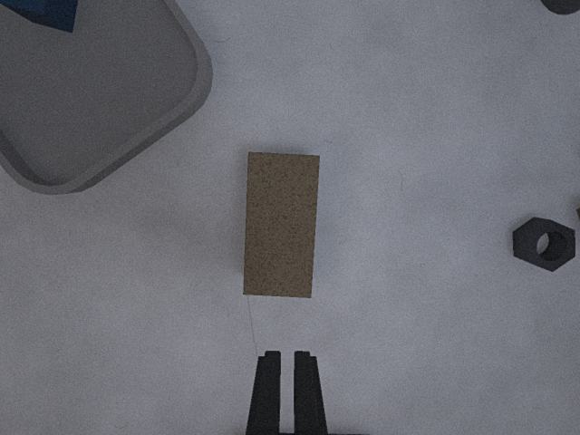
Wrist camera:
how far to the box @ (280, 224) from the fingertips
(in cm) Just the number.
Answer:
10.1
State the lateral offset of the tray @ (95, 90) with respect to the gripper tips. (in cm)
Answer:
13.3 to the left
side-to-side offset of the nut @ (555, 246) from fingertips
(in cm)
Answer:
19.1 to the right
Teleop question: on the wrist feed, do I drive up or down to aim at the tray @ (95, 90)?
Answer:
up
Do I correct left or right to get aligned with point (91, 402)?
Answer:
left
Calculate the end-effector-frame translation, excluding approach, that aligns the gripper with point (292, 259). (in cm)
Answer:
0.3 to the right, then 2.3 up
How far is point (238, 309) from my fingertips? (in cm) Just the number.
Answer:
13.4
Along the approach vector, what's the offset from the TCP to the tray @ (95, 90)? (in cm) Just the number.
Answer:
12.4
